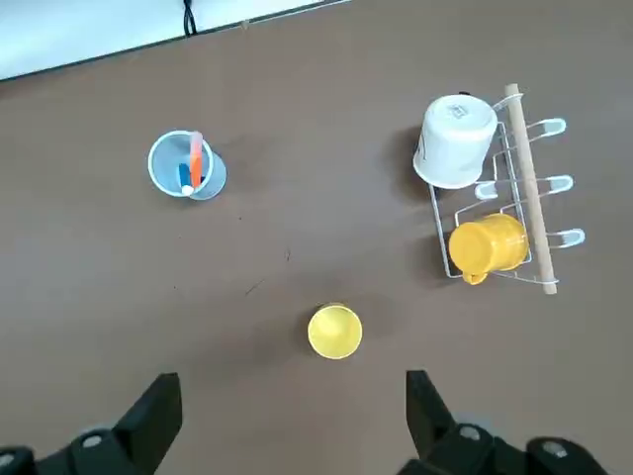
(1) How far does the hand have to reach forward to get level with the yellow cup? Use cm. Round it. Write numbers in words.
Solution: Forty-one centimetres.
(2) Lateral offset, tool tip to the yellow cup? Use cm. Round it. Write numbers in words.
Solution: Right by three centimetres.
